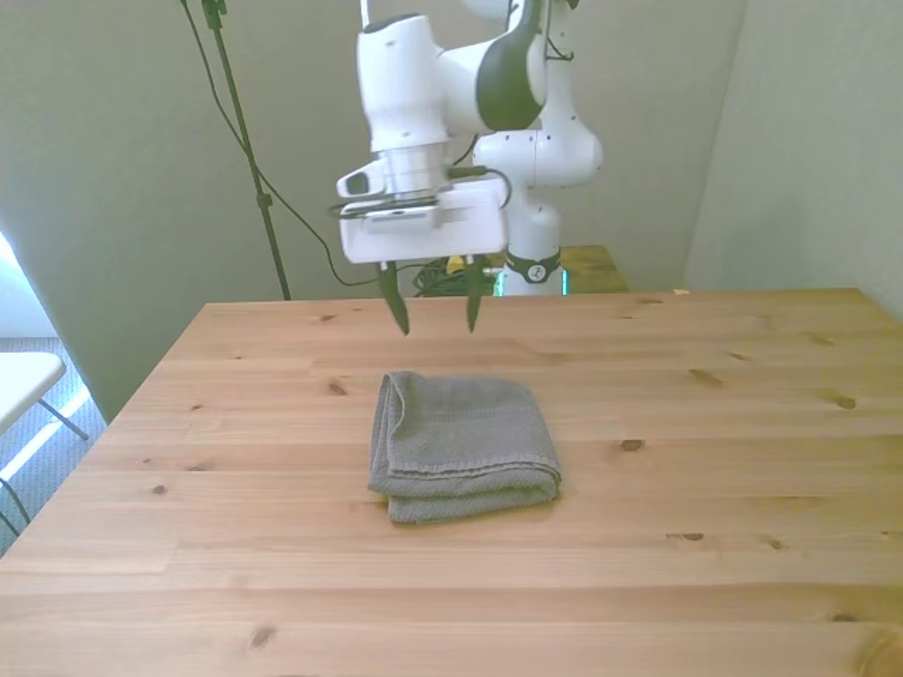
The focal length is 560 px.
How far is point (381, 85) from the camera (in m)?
0.572
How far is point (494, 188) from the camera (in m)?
0.620
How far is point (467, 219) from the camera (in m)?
0.627
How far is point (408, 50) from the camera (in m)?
0.564
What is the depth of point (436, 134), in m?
0.604
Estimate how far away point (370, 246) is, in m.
0.672
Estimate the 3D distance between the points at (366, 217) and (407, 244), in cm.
5.9
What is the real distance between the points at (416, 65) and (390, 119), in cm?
5.9
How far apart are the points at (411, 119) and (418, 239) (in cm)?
13.2
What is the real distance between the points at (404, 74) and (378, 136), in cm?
6.8
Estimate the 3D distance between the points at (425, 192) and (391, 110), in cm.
9.1
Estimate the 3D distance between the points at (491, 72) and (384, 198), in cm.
17.6
